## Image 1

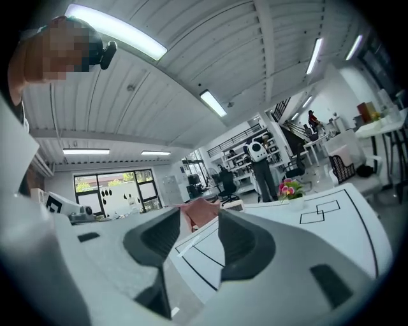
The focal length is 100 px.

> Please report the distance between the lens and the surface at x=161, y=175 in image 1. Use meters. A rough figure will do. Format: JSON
{"answer_m": 4.5}
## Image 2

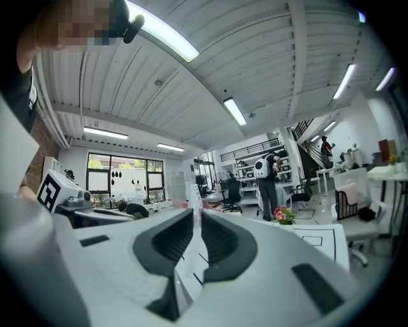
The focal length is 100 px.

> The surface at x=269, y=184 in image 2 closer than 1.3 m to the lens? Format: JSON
{"answer": false}
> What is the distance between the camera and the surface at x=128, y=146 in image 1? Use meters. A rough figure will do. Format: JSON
{"answer_m": 2.7}
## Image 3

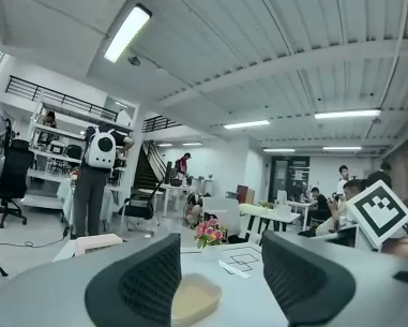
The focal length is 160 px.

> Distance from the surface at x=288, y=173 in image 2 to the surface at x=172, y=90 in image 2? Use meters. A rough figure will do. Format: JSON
{"answer_m": 4.1}
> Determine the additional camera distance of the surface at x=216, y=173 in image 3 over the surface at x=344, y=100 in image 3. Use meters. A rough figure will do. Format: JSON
{"answer_m": 2.6}
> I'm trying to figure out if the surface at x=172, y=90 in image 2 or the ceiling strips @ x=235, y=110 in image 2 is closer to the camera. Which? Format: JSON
{"answer": "surface at x=172, y=90 in image 2"}
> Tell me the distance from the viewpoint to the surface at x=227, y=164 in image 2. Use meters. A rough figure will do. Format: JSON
{"answer_m": 5.2}
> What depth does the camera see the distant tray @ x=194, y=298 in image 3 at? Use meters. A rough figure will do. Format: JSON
{"answer_m": 0.3}
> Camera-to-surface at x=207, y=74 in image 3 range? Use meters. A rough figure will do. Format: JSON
{"answer_m": 2.6}
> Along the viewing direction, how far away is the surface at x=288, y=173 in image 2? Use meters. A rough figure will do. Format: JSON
{"answer_m": 2.6}
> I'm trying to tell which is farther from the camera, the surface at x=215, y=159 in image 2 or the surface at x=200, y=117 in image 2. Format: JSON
{"answer": "surface at x=215, y=159 in image 2"}
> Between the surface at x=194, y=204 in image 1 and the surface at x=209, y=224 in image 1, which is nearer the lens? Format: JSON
{"answer": "surface at x=209, y=224 in image 1"}
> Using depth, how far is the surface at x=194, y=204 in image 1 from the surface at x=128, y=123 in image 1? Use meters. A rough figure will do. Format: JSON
{"answer_m": 2.3}
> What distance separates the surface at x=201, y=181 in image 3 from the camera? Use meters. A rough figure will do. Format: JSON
{"answer_m": 4.9}
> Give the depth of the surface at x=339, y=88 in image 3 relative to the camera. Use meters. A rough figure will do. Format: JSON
{"answer_m": 2.1}
